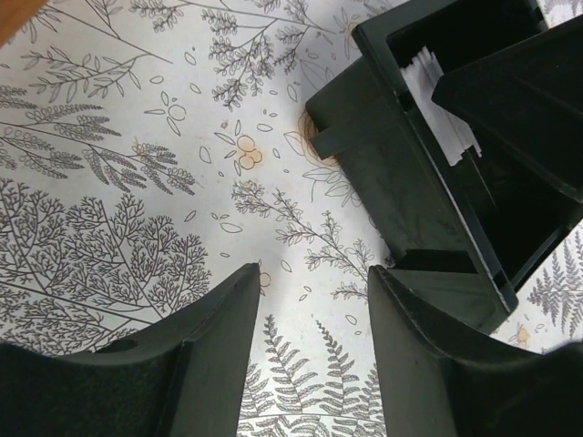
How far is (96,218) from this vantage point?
0.586 ft

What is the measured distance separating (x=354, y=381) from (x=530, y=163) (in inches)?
5.92

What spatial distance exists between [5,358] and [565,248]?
0.376 m

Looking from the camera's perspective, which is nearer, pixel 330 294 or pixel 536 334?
pixel 330 294

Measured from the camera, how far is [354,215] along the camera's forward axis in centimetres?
23.1

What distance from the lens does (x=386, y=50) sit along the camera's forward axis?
15.1 cm

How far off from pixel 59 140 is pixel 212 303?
0.122m

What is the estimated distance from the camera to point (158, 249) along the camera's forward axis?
0.187 m

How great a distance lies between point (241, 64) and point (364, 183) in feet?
0.304

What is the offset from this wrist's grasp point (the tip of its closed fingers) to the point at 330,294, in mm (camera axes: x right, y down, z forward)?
(13, 23, 72)

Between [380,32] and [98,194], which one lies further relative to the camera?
[98,194]

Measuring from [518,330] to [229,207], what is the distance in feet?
0.769

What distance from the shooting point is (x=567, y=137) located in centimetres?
13.1

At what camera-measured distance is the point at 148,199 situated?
0.615 ft

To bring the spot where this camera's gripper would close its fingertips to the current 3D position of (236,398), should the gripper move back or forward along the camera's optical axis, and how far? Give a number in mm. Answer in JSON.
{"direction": "back", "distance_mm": 39}

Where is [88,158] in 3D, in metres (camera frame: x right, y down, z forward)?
(-0.089, -0.026, 0.180)

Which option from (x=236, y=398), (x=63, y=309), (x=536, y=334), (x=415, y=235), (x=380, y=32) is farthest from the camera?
(x=536, y=334)

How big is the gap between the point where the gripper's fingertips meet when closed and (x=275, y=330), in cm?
7.1

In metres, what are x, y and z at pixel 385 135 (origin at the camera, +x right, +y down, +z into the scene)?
(0.043, -0.038, 0.176)

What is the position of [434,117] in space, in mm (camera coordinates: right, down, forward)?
(68, -48, 181)

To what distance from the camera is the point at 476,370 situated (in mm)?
48

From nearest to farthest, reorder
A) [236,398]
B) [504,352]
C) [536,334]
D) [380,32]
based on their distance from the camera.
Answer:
[504,352] < [236,398] < [380,32] < [536,334]

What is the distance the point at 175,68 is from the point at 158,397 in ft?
0.579

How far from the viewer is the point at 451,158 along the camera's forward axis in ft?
0.616

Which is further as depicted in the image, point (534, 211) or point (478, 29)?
point (534, 211)

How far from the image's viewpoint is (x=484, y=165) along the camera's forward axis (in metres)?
0.270

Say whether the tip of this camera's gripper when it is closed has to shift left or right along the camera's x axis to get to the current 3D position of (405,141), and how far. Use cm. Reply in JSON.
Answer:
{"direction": "right", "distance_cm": 4.1}
